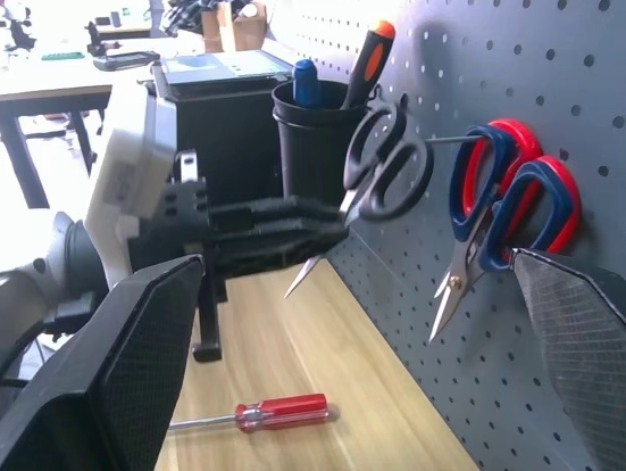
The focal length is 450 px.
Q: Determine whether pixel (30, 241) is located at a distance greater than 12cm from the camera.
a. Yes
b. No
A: a.
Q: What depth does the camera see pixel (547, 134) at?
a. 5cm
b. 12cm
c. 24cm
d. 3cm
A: c.
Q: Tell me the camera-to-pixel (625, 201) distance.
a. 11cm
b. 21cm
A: b.
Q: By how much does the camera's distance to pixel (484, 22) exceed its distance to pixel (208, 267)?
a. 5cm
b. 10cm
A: a.
